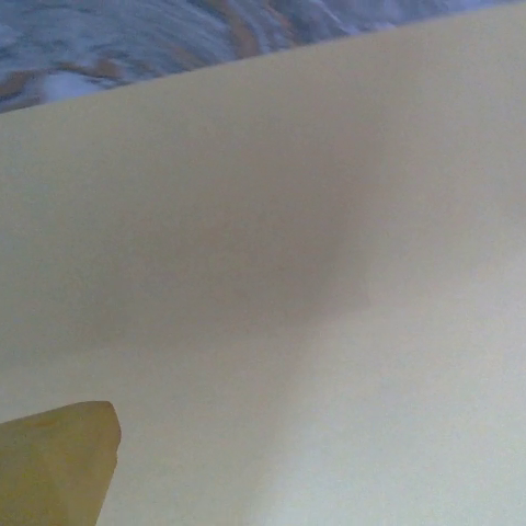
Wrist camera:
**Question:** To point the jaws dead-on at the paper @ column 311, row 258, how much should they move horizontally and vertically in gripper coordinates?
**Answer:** left 0.005 meters, up 0.022 meters

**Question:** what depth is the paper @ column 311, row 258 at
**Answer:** 0.118 meters

